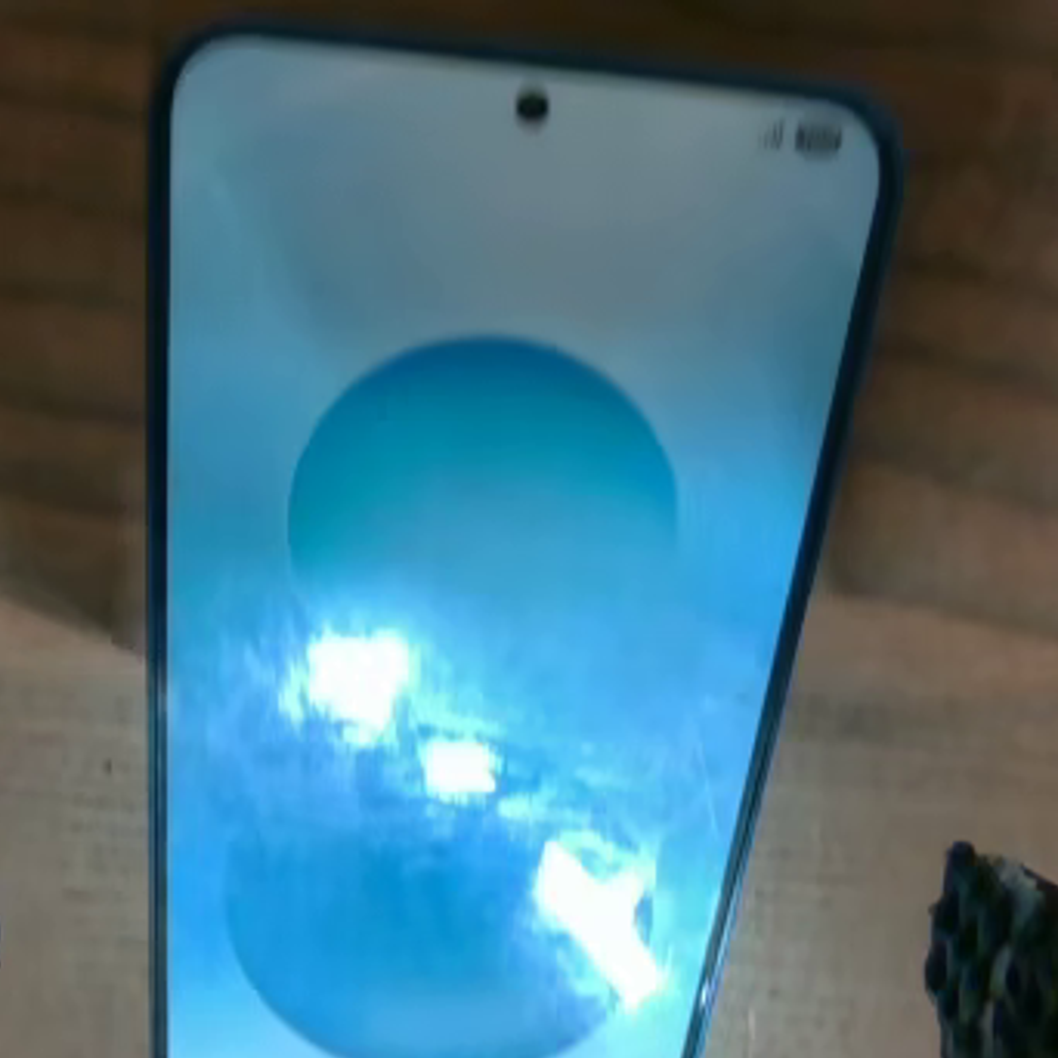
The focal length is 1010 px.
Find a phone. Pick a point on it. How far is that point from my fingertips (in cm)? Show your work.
Where the fingertips would meet: at (455, 914), depth ≈ 9.5 cm
Phone: at (515, 261), depth ≈ 10.3 cm
Forward = object depth − fingertip depth = 10.3 − 9.5 = 0.8 cm
Right of the fingertips ≈ 0.6 cm
Down from the fingertips ≈ -6.4 cm
Distance = √(forward² + right² + down²) = √(0.8² + 0.6² + (-6.4)²) = 6.5 cm
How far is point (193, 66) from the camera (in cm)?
9.7
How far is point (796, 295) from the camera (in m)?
0.104
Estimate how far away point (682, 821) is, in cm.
12.5
